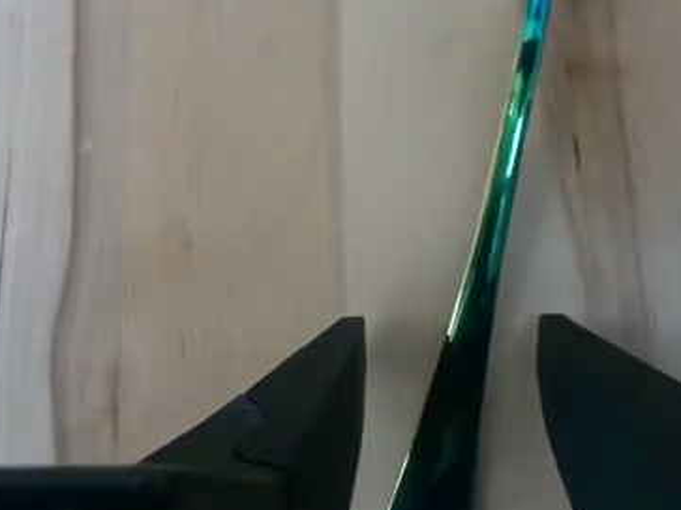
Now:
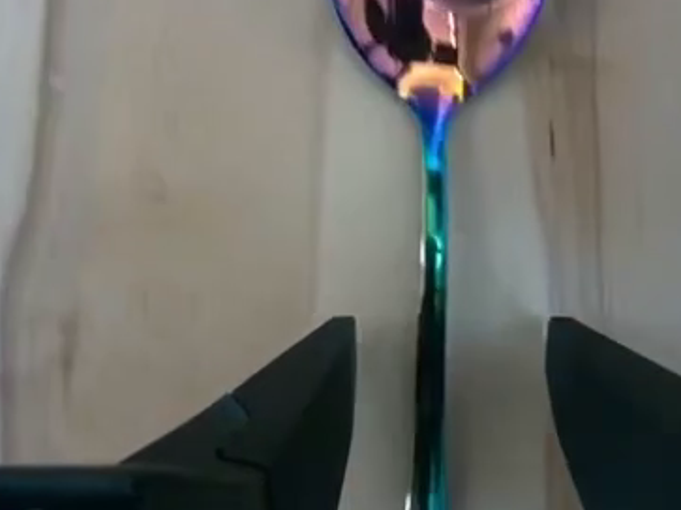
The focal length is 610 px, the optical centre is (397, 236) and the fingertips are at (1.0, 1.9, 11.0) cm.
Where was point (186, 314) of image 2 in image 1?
[221, 356]
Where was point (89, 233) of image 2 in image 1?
[125, 286]
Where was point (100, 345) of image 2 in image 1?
[142, 393]
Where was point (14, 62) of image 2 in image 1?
[49, 131]
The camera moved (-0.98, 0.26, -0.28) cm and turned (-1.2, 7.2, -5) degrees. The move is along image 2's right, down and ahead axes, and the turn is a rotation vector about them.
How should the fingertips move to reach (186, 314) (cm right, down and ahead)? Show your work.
Same point in image 1: (221, 356)
Lens distortion: small
Corrected for the turn = (221, 356) rotated by (1.2, -7.2, 5) degrees = (125, 328)
Shift in x = 125 - 186 = -61 px
Pixels from centre = 125 - 397 = -272 px
Depth = (focal length · move right - pixels from centre · move ahead) / shift = (610 · (-0.98) - (-272) · (-0.28)) / (-61) = (-597.8 - 76.16) / (-61) = -673.96 / (-61) = 11.0 cm
Right of the camera = (x - centre x) · depth / focal length = (186 - 397) · 11.0 / 610 = -3.8 cm
Down from the camera = (y - centre y) · depth / focal length = (314 - 236) · 11.0 / 610 = 1.4 cm
Offset = (right, down, depth) - fingertips = (-3.8, 1.4, 11.0) - (1.0, 1.9, 11.0) = (-4.8, -0.5, 0.0) cm
If I closed now, would that point be between the fingertips? maybe
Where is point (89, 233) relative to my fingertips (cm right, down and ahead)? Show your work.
Same point in image 1: (125, 286)
Lens distortion: small
Corrected for the turn = (125, 286) rotated by (1.2, -7.2, 5) degrees = (24, 247)
Shift in x = 24 - 89 = -65 px
Pixels from centre = 24 - 397 = -373 px
Depth = (focal length · move right - pixels from centre · move ahead) / shift = (610 · (-0.98) - (-373) · (-0.28)) / (-65) = (-597.8 - 104.44) / (-65) = -702.24 / (-65) = 10.8 cm
Right of the camera = (x - centre x) · depth / focal length = (89 - 397) · 10.8 / 610 = -5.5 cm
Down from the camera = (y - centre y) · depth / focal length = (233 - 236) · 10.8 / 610 = -0.1 cm
Offset = (right, down, depth) - fingertips = (-5.5, -0.1, 10.8) - (1.0, 1.9, 11.0) = (-6.5, -2.0, -0.2) cm
If I closed now, would that point be between the fingertips? no
